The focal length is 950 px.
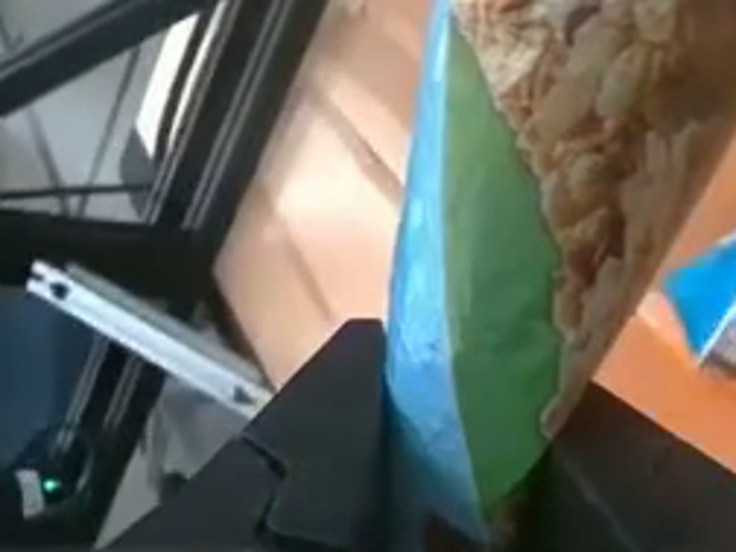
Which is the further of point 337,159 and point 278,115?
point 278,115

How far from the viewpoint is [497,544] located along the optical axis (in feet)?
0.270

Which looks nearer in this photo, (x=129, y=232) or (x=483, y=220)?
(x=483, y=220)

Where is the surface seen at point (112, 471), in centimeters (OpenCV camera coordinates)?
(-17.5, 13.2, 65.5)

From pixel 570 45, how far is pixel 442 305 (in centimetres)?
2.2

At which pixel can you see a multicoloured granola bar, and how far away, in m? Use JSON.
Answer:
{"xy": [623, 45], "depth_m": 0.069}

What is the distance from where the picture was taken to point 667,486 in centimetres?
6.9

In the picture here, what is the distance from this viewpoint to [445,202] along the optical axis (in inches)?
2.85

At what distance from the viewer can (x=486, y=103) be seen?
7.0cm

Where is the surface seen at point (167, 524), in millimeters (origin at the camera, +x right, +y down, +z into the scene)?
(-13, 16, 63)

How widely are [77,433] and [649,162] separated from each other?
0.652 metres

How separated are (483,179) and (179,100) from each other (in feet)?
1.798

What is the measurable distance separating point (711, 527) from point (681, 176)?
26 mm

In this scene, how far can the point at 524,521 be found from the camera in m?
0.084

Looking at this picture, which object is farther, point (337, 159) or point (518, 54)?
point (337, 159)

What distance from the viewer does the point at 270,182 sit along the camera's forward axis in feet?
1.719

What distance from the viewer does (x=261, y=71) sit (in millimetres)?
509

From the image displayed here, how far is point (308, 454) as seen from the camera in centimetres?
7.3
